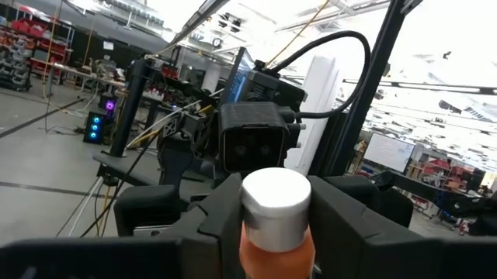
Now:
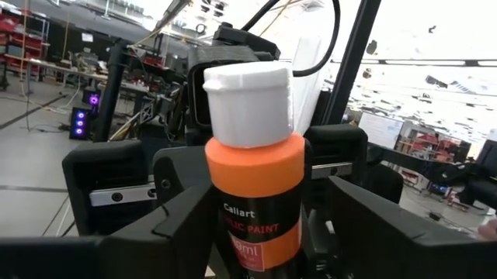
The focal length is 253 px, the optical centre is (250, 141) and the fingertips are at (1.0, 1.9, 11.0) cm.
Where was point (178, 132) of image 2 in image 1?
[204, 151]
